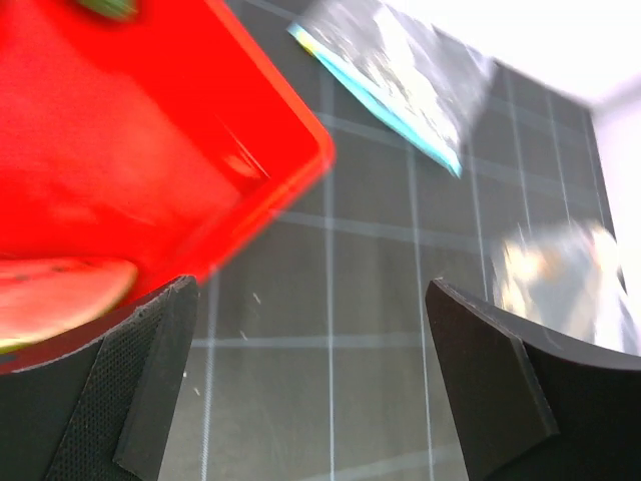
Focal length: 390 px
You're trying to reach the tray @ <151, 170>. Move left or right?
It's left for the tray @ <151, 170>.

In the direction the gripper is pointing, how far off is the tray @ <151, 170>?
15.2 centimetres or so.

